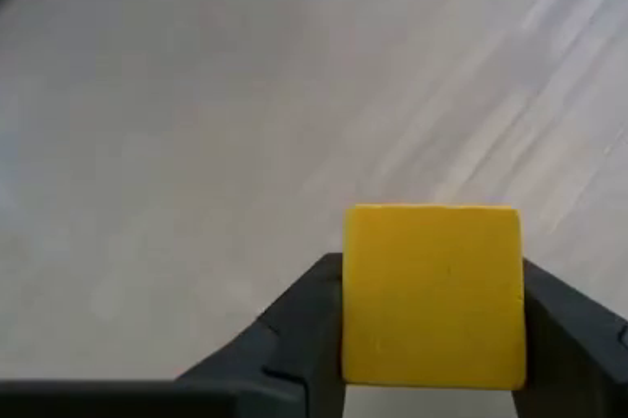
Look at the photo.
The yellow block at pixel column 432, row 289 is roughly 2.9 centimetres across.
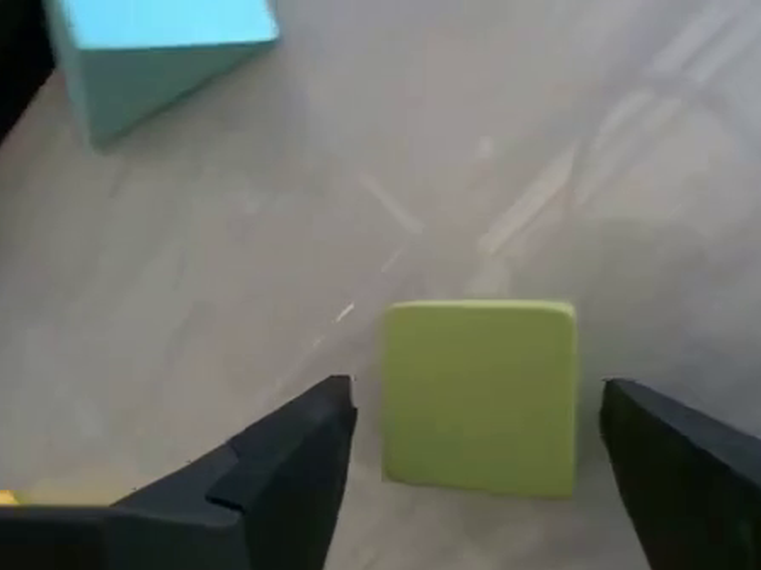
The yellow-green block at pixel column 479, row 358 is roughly 3.0 centimetres across.
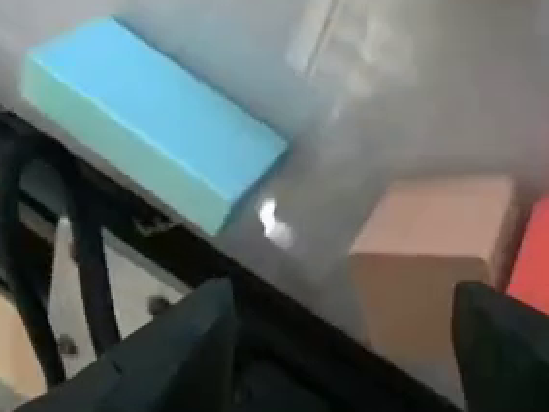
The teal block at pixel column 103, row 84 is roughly 2.9 centimetres across.
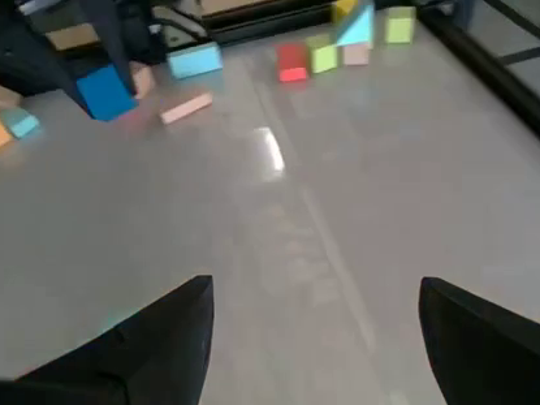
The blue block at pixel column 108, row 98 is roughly 2.9 centimetres across.
